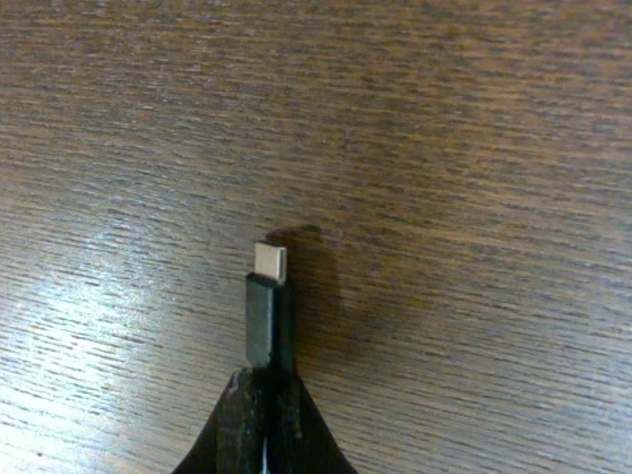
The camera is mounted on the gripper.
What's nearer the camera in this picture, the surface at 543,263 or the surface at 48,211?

surface at 543,263

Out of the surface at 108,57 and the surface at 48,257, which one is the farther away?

surface at 48,257

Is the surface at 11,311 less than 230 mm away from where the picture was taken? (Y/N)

Y.

